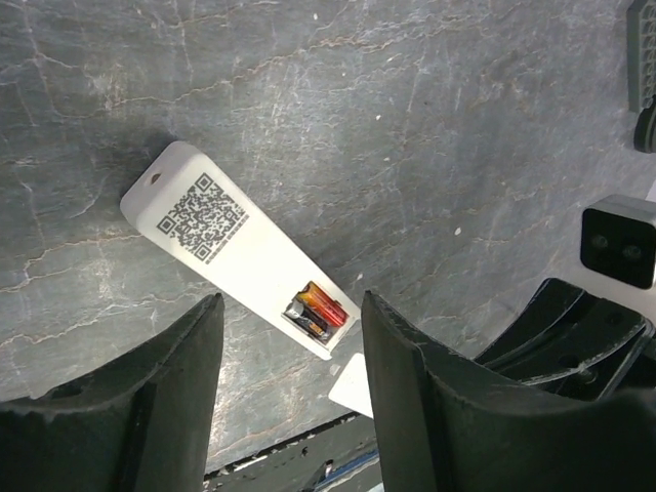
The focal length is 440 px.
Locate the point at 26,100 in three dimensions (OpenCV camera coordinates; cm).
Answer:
(-9.0, -4.3, 12.5)

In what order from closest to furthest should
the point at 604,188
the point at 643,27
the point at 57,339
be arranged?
the point at 57,339 < the point at 643,27 < the point at 604,188

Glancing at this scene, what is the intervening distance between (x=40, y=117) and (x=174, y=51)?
0.048 metres

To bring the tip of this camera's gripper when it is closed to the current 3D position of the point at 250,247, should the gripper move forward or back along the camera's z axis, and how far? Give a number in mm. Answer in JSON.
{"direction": "forward", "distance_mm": 29}

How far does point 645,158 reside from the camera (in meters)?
0.558

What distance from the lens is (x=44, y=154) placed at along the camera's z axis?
0.438ft

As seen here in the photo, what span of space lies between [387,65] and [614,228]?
0.152 m

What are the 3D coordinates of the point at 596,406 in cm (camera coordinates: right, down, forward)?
(2.3, 1.4, 4.0)

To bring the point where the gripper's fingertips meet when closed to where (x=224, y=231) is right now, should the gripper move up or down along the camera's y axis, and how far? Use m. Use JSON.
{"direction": "up", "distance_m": 0.025}

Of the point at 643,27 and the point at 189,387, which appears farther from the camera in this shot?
the point at 643,27

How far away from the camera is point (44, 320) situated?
15.5 cm

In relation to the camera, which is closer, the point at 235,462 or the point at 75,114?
the point at 75,114

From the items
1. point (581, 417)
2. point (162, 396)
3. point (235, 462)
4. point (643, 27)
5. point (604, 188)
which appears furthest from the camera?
point (604, 188)

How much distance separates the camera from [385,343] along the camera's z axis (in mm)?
106

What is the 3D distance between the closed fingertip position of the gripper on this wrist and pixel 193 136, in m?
0.074

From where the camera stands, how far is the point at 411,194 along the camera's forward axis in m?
0.272

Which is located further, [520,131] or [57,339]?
[520,131]

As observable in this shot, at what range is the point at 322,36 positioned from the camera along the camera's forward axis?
183 mm

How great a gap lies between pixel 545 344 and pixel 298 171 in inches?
5.97

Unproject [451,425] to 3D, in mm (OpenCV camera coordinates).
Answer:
(17, 25, 63)

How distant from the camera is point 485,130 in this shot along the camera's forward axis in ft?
0.968

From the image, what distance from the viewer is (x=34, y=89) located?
0.409 ft

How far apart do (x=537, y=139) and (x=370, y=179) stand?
0.598 ft

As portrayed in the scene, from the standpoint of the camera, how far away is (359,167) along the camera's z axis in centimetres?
23.1

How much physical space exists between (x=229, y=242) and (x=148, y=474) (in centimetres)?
10.9

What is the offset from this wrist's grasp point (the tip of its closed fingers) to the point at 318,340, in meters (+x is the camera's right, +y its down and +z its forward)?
(0.007, 0.032, 0.091)

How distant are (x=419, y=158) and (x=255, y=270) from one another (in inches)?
5.11
